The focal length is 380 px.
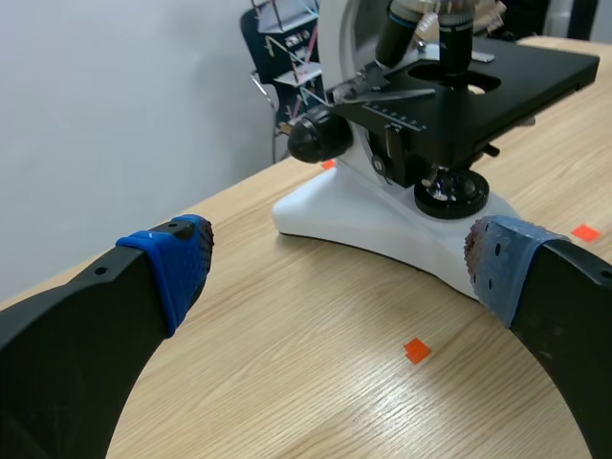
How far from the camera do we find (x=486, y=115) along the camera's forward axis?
8.93 inches

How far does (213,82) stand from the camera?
1334mm

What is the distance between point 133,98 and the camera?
1.103m

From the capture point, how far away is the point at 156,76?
3.777ft

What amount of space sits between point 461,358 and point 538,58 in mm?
232

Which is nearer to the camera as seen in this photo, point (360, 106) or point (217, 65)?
point (360, 106)

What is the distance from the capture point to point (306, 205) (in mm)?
422

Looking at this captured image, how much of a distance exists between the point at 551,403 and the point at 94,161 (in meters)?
1.146

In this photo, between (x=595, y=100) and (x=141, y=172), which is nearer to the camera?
(x=595, y=100)

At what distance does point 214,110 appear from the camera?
1359 millimetres

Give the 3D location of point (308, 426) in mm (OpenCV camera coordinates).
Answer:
(0, 150, 295)

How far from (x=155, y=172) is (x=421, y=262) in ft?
3.468

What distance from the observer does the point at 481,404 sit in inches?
10.89

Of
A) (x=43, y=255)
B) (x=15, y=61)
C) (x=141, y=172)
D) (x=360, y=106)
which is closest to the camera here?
(x=360, y=106)

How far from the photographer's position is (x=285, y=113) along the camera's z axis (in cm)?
134.9

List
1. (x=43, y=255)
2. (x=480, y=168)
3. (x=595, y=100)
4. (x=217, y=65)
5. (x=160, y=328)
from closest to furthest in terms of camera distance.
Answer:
(x=160, y=328) < (x=480, y=168) < (x=595, y=100) < (x=43, y=255) < (x=217, y=65)

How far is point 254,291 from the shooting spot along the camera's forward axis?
1.357ft

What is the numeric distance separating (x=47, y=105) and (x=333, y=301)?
97.3cm

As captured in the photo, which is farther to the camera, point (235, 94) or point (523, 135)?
point (235, 94)

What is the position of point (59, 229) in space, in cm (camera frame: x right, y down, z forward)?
(-67.5, -1.7, 101.0)

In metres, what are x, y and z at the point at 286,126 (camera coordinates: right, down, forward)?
(-0.081, -0.395, 1.354)

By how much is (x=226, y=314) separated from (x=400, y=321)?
0.590 ft

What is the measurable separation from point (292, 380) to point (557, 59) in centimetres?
31.7
